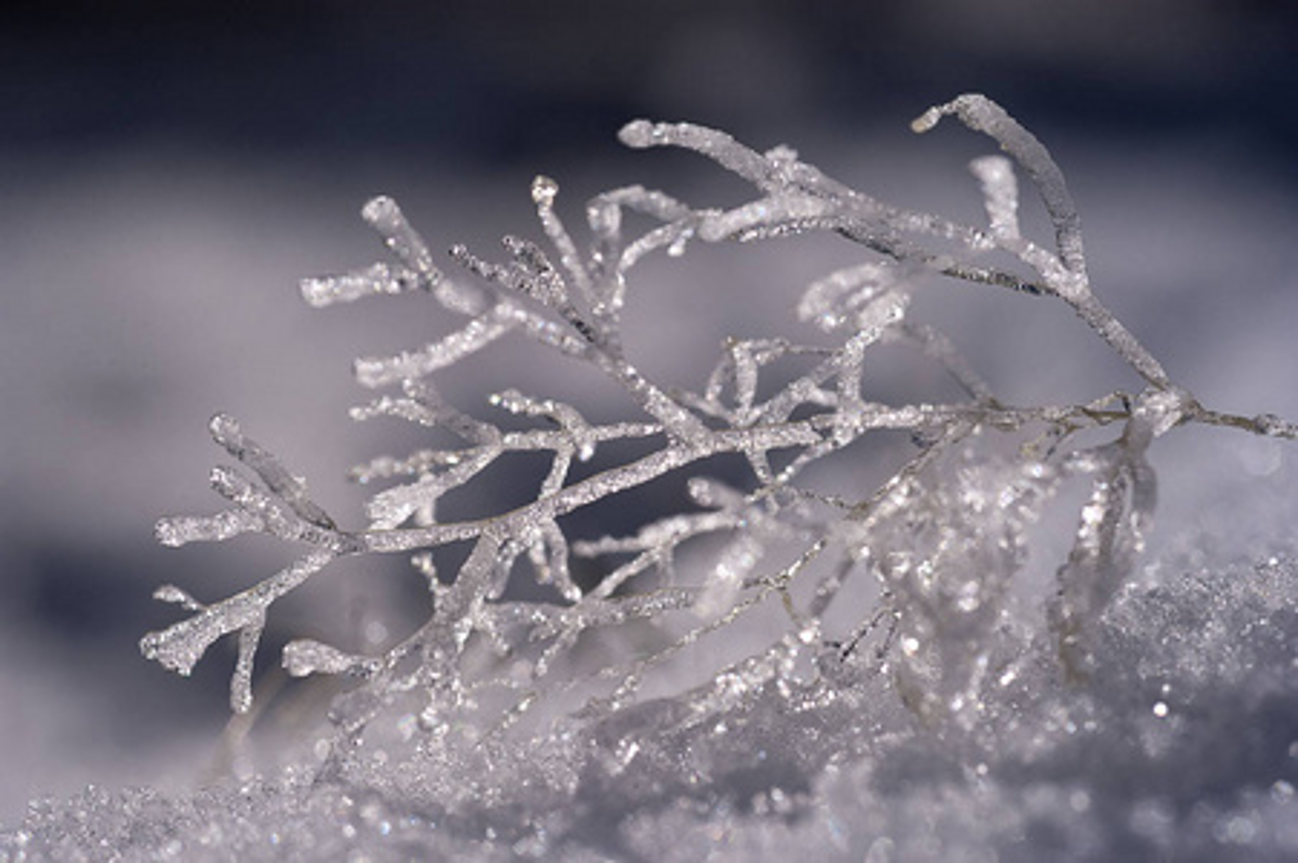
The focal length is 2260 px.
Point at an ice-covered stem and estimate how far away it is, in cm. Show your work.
Pixel: (1060, 220)
Edge pixels: (965, 96), (1158, 386)
Apparent span = sqrt((1158 - 965)**2 + (386 - 96)**2) = 348 px
Actual span ~ 2.2 cm
Depth = focal length * actual span / apparent span = 2260 * 2.2 / 348 = 14.3 cm
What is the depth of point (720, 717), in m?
0.132
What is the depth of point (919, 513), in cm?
13.2
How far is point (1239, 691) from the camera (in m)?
0.126
